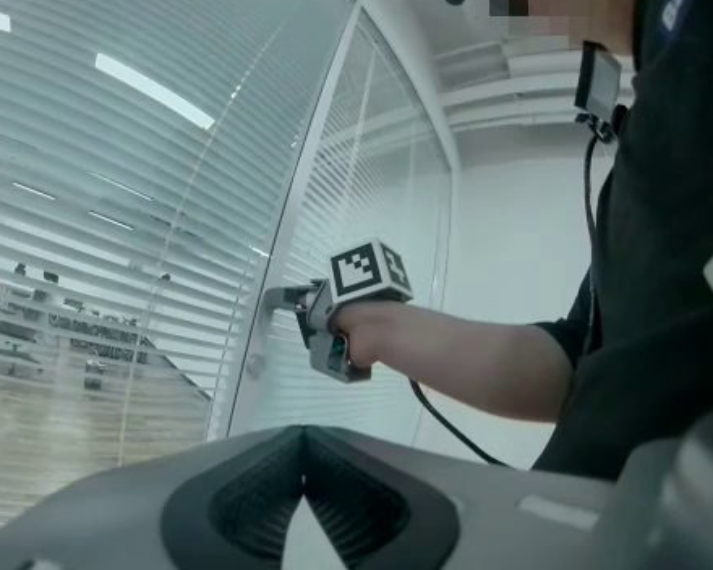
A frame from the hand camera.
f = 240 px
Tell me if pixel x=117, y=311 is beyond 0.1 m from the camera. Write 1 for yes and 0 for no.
1

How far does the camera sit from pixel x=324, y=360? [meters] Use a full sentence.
The distance from the camera to pixel x=324, y=360 is 0.28 m.

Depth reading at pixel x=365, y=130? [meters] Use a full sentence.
Along the camera's viewing axis, pixel x=365, y=130 is 0.62 m out.

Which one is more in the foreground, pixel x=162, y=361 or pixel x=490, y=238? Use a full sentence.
Of pixel x=162, y=361 and pixel x=490, y=238, the lower depth value goes to pixel x=162, y=361.

